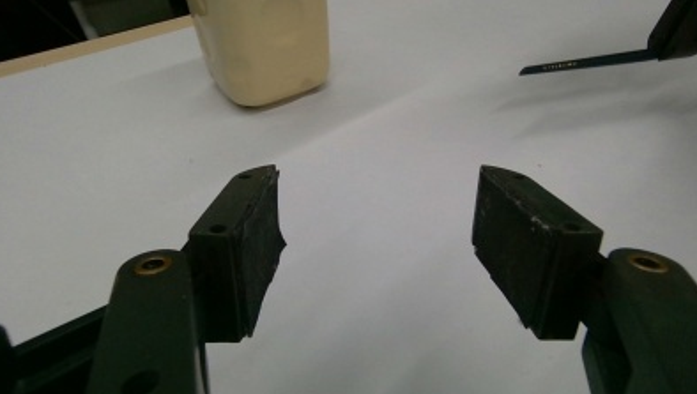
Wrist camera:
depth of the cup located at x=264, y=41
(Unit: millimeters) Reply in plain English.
Measured from the camera, the cup located at x=264, y=41 is 250 millimeters away.

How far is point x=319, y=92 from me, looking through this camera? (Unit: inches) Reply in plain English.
From the lens, point x=319, y=92 is about 12.0 inches away.

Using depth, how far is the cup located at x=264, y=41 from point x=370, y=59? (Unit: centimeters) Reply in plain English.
A string stretched from the cup located at x=264, y=41 to point x=370, y=59 would measure 12.4 centimeters.

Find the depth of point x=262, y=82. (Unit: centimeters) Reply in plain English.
The range from the camera to point x=262, y=82 is 26.8 centimeters.

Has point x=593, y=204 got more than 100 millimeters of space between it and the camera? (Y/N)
Y

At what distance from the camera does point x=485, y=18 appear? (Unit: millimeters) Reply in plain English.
Point x=485, y=18 is at a depth of 412 millimeters.

